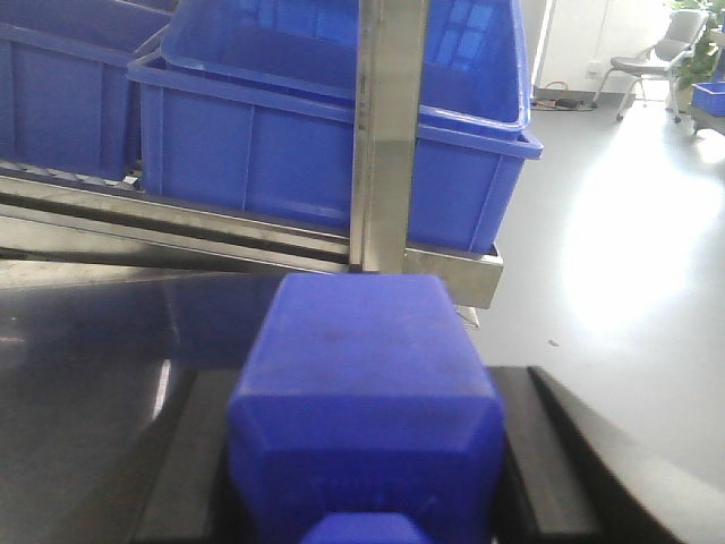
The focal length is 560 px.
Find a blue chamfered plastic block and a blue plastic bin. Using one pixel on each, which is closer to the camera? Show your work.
Blue chamfered plastic block: at (366, 408), depth ≈ 7.8 cm
Blue plastic bin: at (69, 101), depth ≈ 67.9 cm
Depths: 7.8 < 67.9
Answer: blue chamfered plastic block
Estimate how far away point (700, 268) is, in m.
2.15
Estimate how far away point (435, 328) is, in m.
0.10
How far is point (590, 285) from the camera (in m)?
2.03
